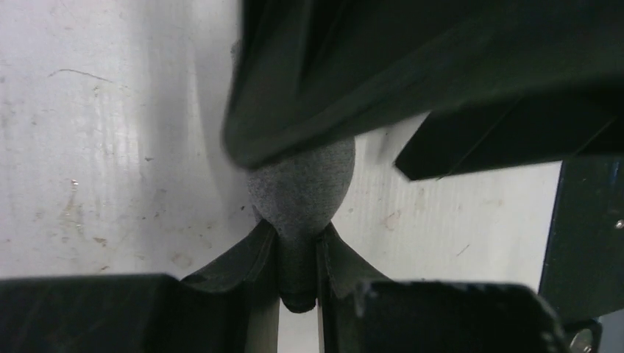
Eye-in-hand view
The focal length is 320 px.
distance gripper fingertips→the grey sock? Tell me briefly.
About 0.04 m.
